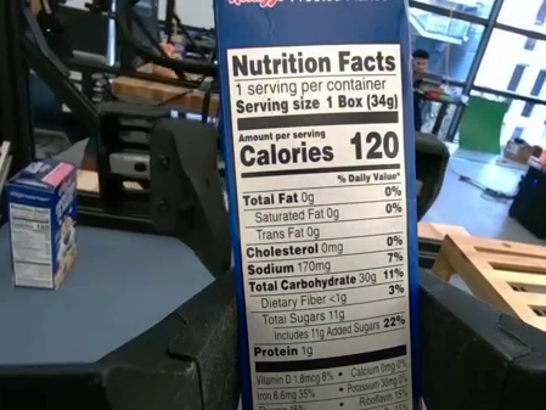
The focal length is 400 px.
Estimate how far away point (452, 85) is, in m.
4.225
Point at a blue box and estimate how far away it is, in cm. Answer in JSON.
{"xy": [40, 190], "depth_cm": 36.3}
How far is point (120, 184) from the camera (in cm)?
21.0
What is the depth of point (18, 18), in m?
0.419
